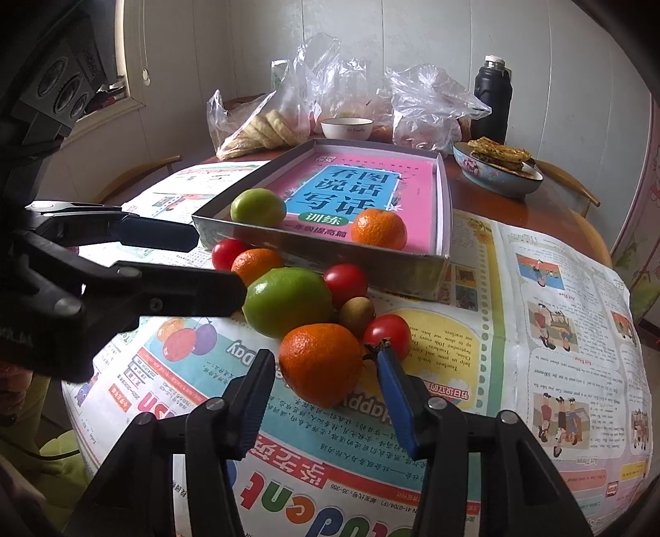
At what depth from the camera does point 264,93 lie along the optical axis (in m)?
1.061

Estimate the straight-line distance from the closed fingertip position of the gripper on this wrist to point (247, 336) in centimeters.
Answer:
6.3

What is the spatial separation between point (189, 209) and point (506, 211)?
463mm

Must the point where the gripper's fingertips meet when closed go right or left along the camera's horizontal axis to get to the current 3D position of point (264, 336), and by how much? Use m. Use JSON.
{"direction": "left", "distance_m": 0.042}

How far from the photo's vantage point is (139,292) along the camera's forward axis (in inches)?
2.42

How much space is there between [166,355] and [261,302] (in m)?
0.087

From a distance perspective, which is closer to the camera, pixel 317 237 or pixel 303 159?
pixel 317 237

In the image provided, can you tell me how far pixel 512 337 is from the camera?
0.150 metres

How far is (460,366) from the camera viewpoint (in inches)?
5.48

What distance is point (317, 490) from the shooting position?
0.094 m

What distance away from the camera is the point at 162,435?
0.197ft

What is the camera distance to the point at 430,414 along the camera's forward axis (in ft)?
0.234

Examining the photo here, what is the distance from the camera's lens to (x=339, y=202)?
0.886 ft

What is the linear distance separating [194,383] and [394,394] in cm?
11.8

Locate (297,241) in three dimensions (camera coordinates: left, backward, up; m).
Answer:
(0.022, -0.180, 0.034)

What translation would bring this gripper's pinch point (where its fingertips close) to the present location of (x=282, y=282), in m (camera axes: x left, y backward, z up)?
(0.026, -0.010, 0.040)

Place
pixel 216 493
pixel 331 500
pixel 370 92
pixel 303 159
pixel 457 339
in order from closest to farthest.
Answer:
pixel 216 493, pixel 331 500, pixel 457 339, pixel 303 159, pixel 370 92

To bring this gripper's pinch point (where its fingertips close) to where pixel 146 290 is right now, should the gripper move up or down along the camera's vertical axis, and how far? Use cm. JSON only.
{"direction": "up", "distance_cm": 3.6}

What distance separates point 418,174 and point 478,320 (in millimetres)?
266

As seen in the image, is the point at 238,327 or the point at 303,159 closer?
the point at 238,327

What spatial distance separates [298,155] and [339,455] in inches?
15.92

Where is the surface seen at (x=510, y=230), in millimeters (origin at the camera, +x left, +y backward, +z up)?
(-230, -252, 73)

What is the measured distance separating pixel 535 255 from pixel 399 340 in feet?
0.746

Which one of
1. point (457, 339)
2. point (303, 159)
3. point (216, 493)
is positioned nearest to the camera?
point (216, 493)

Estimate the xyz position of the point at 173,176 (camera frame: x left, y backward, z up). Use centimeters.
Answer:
(35.7, -46.9, 26.2)

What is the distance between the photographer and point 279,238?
7.25 inches
